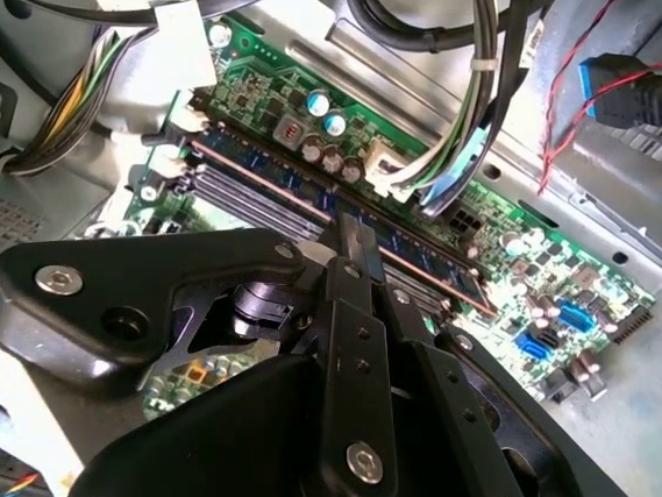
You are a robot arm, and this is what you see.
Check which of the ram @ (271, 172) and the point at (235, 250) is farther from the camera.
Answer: The ram @ (271, 172).
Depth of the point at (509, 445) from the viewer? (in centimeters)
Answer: I'd estimate 9.9 cm.
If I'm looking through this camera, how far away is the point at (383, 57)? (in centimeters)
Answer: 18.5 cm or so.
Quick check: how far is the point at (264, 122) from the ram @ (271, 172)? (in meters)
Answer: Estimated: 0.028 m.
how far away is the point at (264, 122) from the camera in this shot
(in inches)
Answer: The camera is 7.3 in from the point at (264, 122).
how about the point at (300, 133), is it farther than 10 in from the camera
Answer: no
